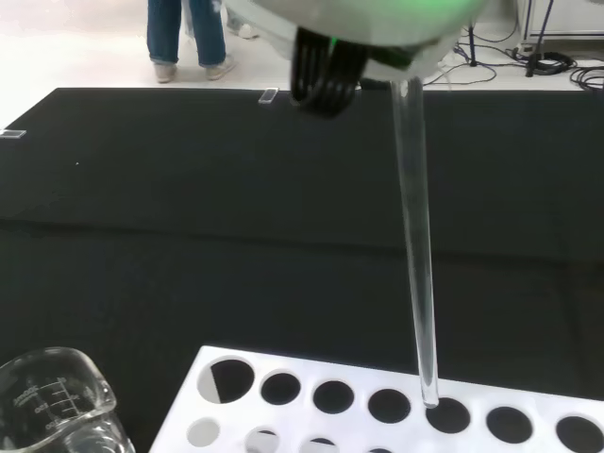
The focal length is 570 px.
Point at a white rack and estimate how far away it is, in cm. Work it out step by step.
Pixel: (377, 407)
Edge pixels: (176, 399), (582, 399)
Size in the image = 582 - 176 = 406 px
Real size ~ 20.8 cm
Distance = focal length * real size / size in the image = 570 * 20.8 / 406 = 29.2 cm
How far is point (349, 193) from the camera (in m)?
0.605
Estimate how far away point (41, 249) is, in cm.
57.4
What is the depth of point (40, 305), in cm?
51.0
